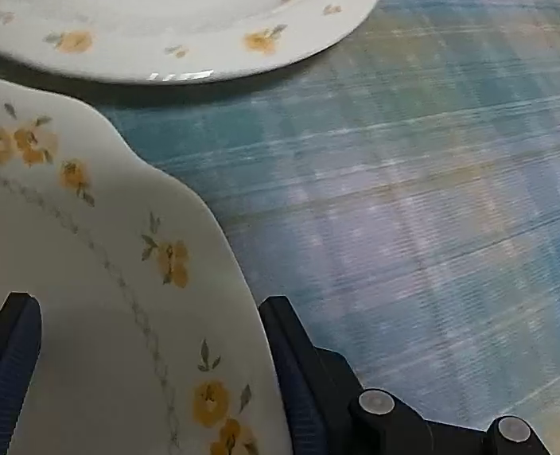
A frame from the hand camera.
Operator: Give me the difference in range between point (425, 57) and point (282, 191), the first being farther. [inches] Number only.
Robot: 1.8
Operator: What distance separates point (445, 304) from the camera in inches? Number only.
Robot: 6.6
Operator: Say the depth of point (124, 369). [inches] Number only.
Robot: 4.2
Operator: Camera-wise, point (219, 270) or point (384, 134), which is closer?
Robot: point (219, 270)
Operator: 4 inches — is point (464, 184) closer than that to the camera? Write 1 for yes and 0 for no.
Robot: 0
